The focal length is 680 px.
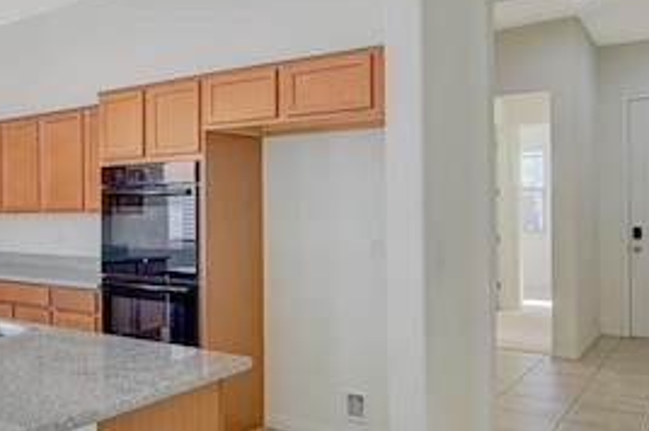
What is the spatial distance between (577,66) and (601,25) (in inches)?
18.6

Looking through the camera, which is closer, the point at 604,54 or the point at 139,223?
the point at 139,223

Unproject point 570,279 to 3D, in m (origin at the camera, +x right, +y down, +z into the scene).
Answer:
(2.03, 0.56, 6.67)

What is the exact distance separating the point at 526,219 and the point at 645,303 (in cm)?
324

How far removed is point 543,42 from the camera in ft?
22.1

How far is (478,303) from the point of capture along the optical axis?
3.78 m

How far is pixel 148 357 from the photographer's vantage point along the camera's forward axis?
7.25 ft

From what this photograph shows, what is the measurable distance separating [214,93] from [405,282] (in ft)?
5.32

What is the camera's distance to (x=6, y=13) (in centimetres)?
537

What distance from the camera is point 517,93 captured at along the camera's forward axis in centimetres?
685

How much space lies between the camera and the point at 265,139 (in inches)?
175

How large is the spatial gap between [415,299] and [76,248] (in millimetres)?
3203

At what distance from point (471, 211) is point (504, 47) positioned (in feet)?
12.0

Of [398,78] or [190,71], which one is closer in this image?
[398,78]

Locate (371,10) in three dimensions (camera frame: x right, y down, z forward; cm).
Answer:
(22, -114, 395)

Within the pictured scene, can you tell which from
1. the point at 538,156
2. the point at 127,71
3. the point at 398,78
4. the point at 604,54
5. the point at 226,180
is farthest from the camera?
the point at 538,156

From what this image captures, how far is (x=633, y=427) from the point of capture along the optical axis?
189 inches

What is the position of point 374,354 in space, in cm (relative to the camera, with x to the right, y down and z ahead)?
(24, 80, 411)

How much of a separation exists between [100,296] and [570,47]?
15.3ft

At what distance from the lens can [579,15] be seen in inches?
255

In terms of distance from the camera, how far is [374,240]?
4089 mm

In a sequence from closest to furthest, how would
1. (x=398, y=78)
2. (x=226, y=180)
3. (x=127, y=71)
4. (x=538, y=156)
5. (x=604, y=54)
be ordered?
(x=398, y=78)
(x=226, y=180)
(x=127, y=71)
(x=604, y=54)
(x=538, y=156)

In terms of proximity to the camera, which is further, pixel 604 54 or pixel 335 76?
pixel 604 54
